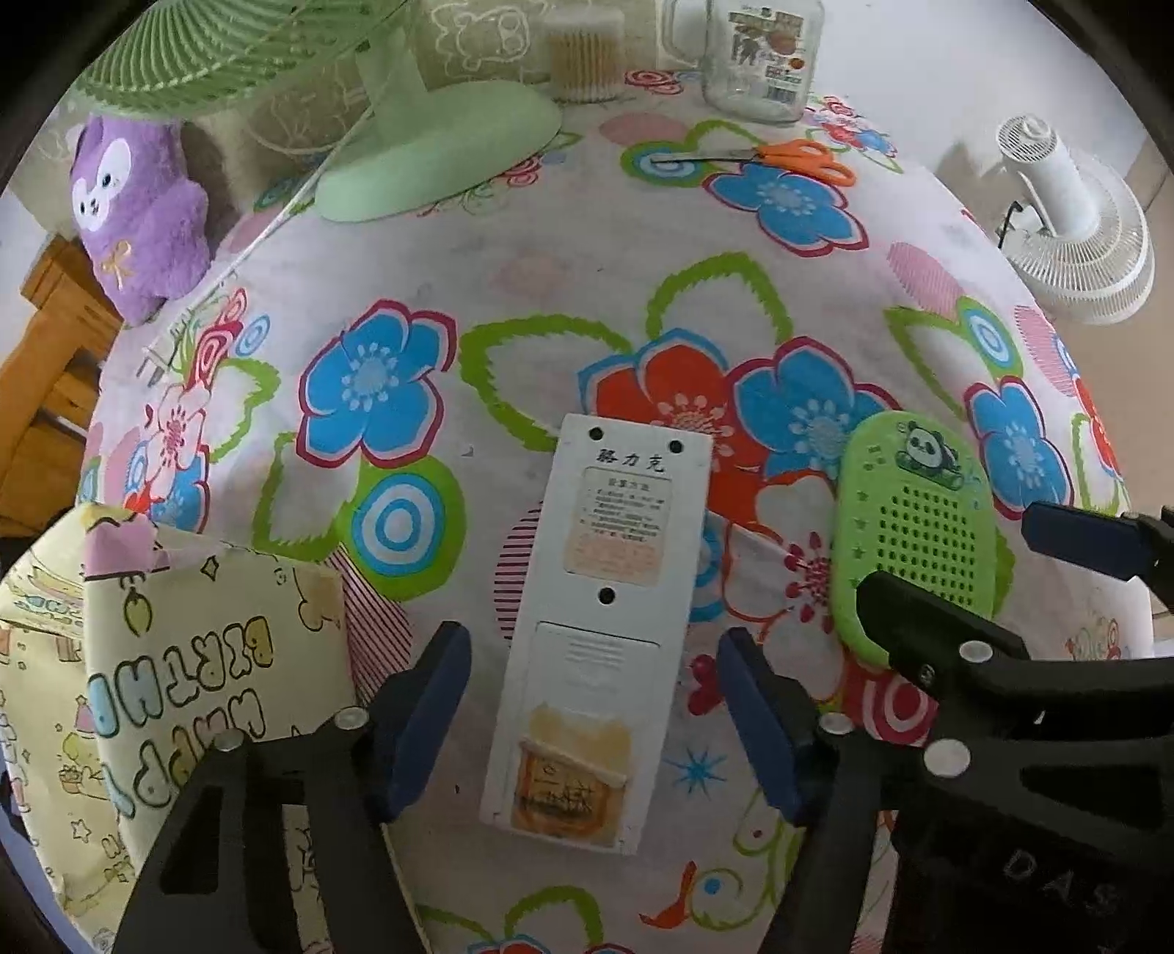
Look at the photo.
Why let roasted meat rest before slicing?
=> Resting helps the meat keep its juices when it's cut.
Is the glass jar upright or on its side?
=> The glass jar is standing upright.
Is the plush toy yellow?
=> No, it's purple.
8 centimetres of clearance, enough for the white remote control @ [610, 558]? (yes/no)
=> yes
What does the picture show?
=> A gripper is over a table with a floral cloth, holding a white device lying face down, a green panda-decorated board, scissors, a glass jar, a green fan, a purple plush toy and a birthday-themed paper item.
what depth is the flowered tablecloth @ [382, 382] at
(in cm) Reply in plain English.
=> Depth: 16.1 centimetres.
